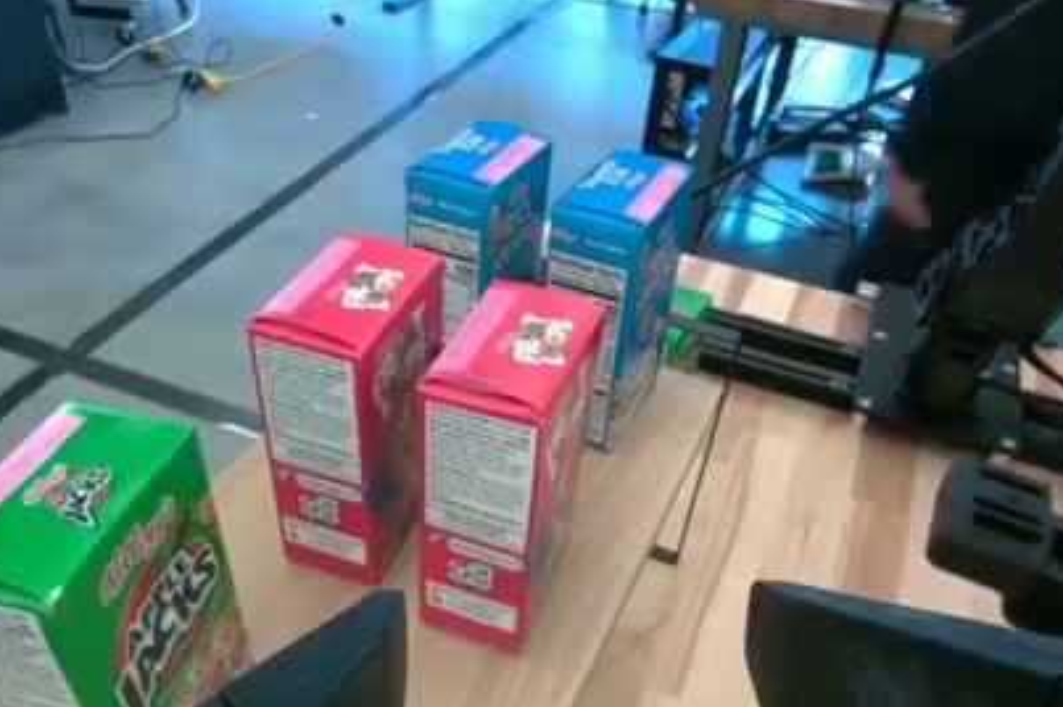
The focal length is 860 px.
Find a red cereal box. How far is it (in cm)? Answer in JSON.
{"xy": [502, 391], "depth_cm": 26.5}
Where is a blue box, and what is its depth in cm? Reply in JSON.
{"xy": [478, 178], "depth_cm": 37.5}
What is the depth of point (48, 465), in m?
0.23
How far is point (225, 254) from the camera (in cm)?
248.8
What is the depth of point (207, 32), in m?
3.90
